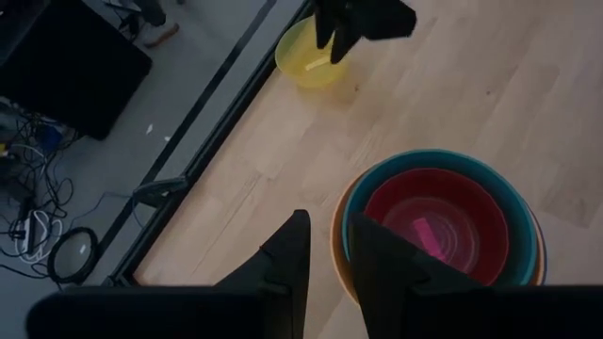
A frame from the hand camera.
fingers to the teal bowl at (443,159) how far
Report lengths in cm. -> 21.8 cm.
